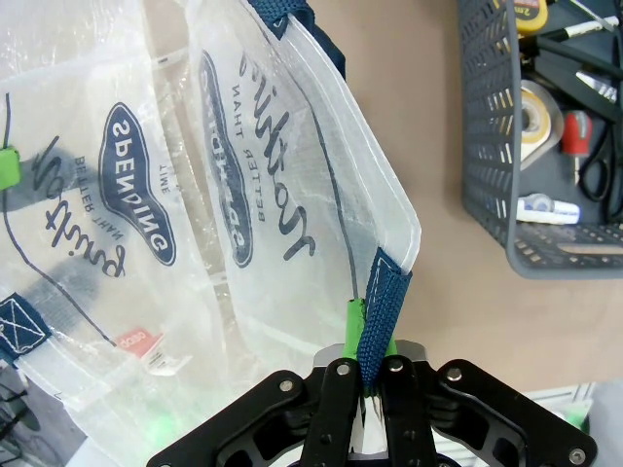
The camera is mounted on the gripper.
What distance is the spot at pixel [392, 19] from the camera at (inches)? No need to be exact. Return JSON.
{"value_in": 11}
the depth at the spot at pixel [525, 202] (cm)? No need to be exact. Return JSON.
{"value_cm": 28}
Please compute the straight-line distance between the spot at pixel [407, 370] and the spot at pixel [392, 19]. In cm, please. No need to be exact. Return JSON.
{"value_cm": 30}
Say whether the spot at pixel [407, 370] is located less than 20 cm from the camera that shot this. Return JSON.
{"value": true}
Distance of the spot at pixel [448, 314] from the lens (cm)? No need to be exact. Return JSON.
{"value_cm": 32}
